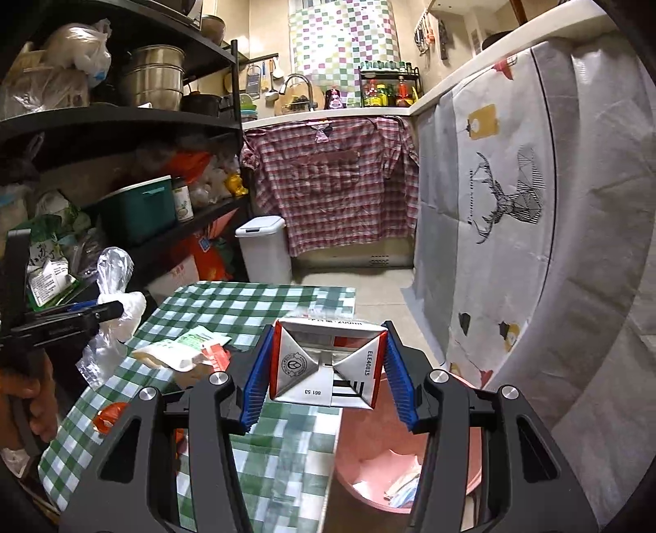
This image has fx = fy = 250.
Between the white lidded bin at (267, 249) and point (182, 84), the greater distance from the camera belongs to the white lidded bin at (267, 249).
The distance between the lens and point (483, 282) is 45.0 cm.
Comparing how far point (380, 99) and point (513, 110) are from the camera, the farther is point (380, 99).
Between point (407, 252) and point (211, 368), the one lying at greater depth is point (407, 252).
